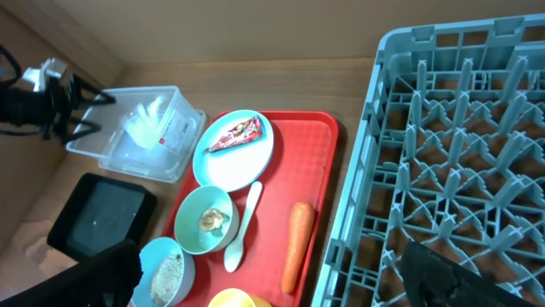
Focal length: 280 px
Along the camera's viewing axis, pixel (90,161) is 78.5 centimeters out.
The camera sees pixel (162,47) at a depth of 77.6 centimeters.
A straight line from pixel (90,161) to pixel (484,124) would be 91.0 centimeters long.
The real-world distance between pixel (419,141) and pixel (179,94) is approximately 45.9 centimeters.
